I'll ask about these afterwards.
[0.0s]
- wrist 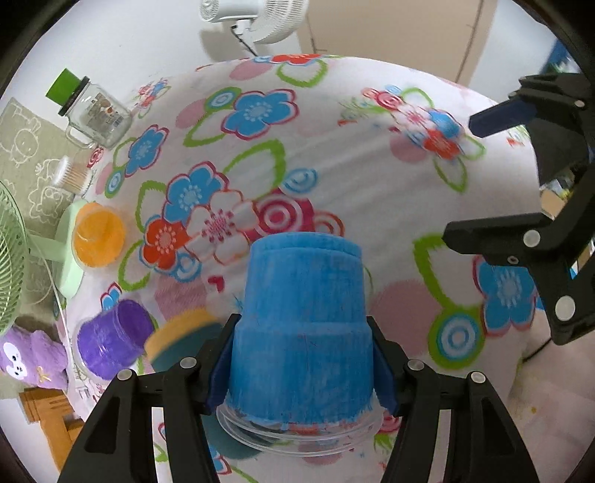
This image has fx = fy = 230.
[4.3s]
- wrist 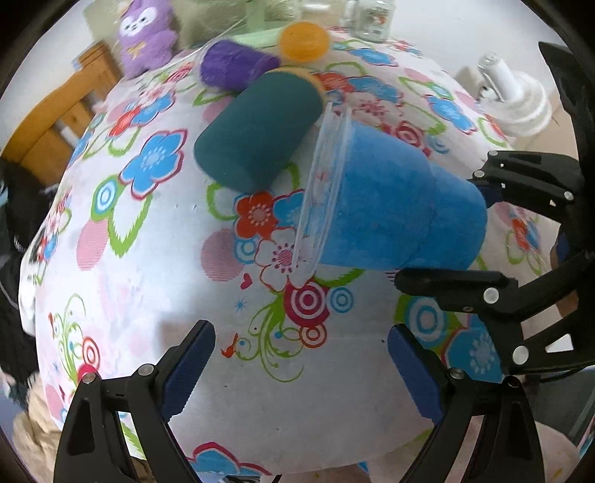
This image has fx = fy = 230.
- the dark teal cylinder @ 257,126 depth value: 0.129 m
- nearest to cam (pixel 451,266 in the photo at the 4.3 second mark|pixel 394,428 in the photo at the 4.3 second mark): pixel 451,266 in the photo at the 4.3 second mark
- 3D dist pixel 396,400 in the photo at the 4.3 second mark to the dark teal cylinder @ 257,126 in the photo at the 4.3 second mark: 0.204 m
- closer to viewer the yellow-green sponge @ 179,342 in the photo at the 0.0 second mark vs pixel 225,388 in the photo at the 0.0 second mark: pixel 225,388 in the photo at the 0.0 second mark
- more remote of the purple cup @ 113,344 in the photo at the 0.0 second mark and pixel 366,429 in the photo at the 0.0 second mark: the purple cup @ 113,344 in the photo at the 0.0 second mark
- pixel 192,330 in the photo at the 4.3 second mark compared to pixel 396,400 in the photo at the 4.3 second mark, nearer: pixel 192,330 in the photo at the 4.3 second mark
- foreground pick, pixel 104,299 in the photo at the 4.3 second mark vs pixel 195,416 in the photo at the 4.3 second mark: pixel 195,416 in the photo at the 4.3 second mark
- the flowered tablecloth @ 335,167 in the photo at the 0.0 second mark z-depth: 0.178 m
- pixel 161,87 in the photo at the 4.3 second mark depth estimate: 0.239 m
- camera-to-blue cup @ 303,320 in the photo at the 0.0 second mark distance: 0.074 m
